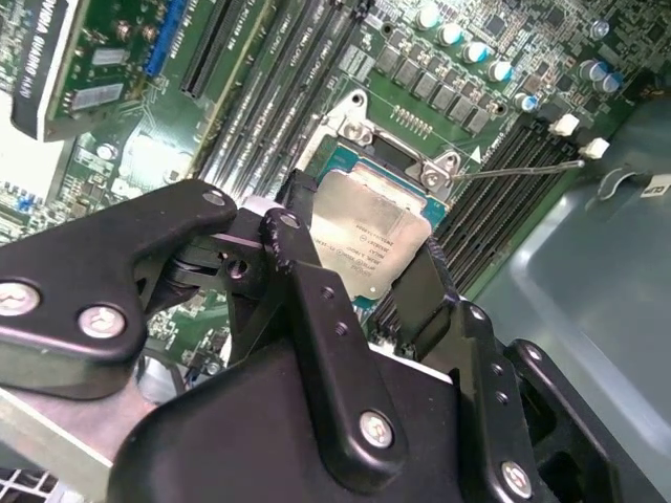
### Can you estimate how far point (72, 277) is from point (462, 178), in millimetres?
Measured point to point, point (462, 178) and point (72, 277) are 187 millimeters apart.

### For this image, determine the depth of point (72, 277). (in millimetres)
Point (72, 277) lies at roughly 65 millimeters from the camera.

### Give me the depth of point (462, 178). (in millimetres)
Relative to the camera, point (462, 178) sits at a depth of 213 millimeters.

